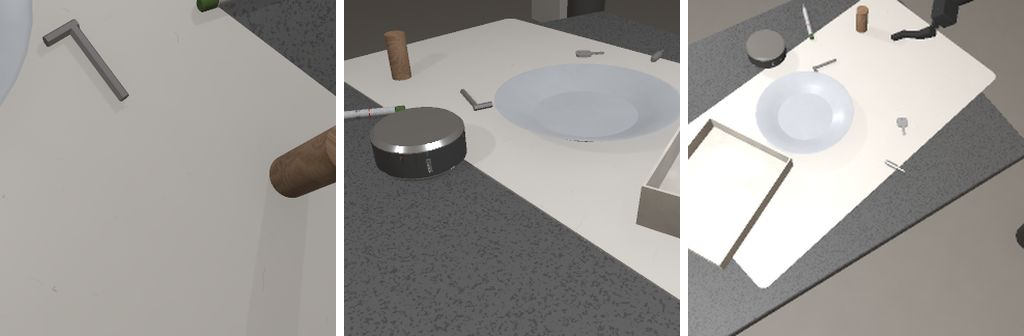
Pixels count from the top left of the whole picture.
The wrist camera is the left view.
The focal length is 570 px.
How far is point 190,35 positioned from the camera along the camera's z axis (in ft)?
1.146

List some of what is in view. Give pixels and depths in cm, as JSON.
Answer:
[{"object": "hex key", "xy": [89, 52], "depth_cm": 32.0}, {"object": "cylinder", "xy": [323, 160], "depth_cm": 29.1}]

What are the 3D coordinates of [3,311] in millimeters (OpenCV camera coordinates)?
(-82, 73, 277)

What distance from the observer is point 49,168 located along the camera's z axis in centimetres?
30.3

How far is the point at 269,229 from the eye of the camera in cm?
33.2

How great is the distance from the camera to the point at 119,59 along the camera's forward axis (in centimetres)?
33.1

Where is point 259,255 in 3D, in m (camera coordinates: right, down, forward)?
(0.051, 0.049, 0.326)

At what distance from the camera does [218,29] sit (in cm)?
35.6

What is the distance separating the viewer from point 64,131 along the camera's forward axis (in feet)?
1.019

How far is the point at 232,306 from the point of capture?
0.314 m

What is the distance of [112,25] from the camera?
13.22 inches
